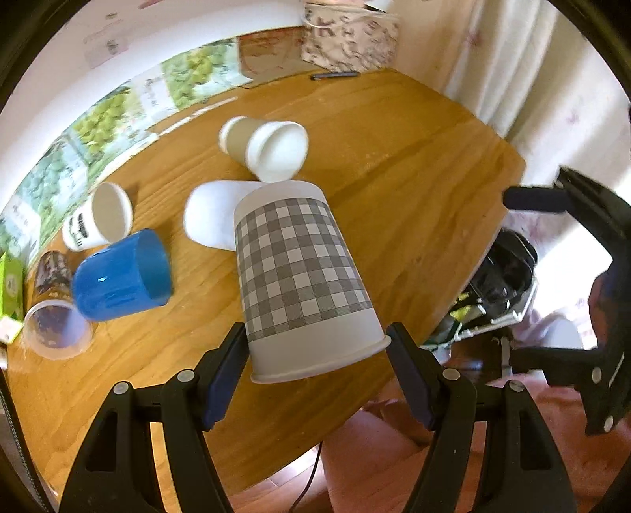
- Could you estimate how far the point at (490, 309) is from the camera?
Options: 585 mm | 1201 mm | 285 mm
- 585 mm
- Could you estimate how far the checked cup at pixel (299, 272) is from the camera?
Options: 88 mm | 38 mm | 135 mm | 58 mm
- 88 mm
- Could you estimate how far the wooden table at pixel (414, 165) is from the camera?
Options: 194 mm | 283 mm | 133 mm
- 283 mm
